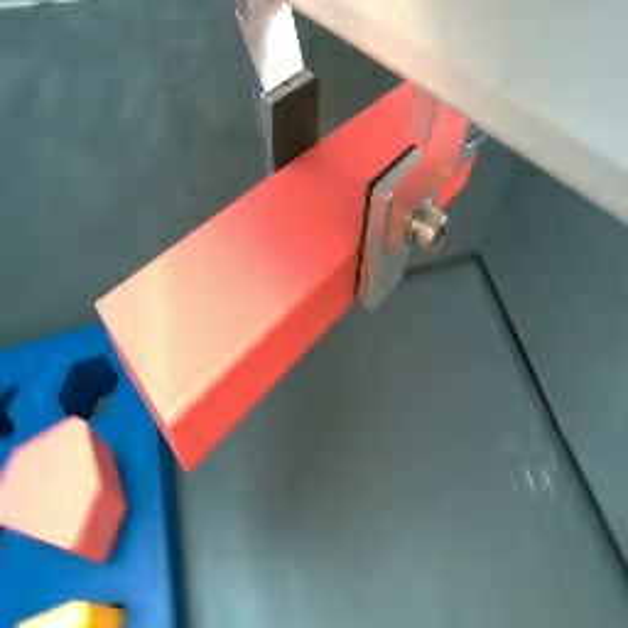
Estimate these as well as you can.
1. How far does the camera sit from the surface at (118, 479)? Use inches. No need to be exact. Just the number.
10
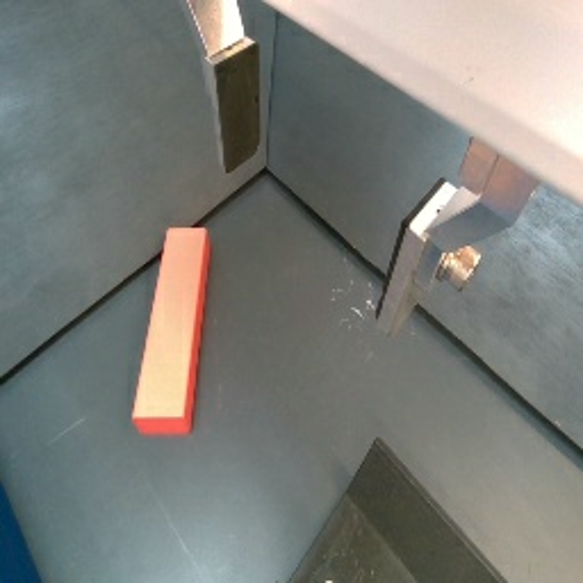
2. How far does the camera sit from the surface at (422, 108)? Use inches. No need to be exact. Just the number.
13
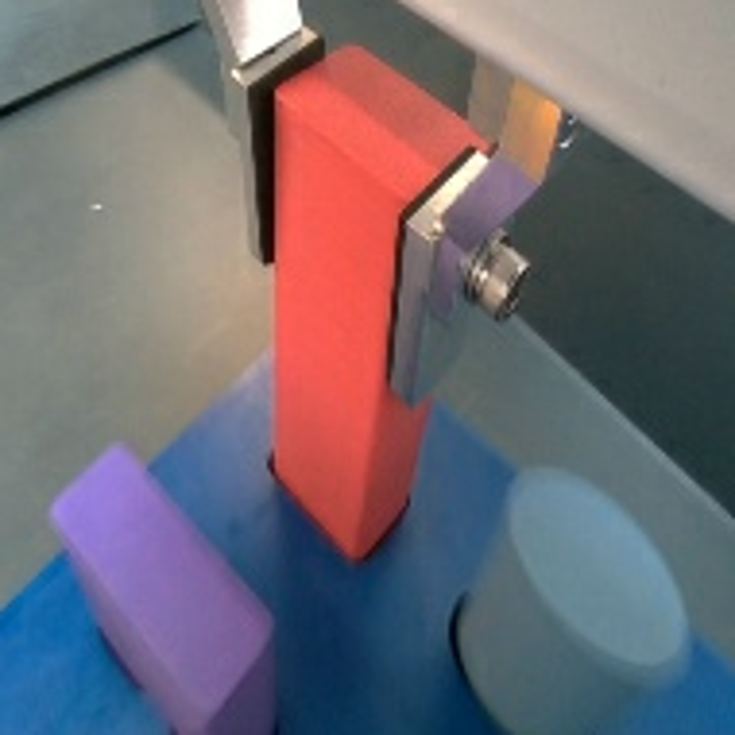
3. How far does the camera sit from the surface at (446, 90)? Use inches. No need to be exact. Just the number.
13
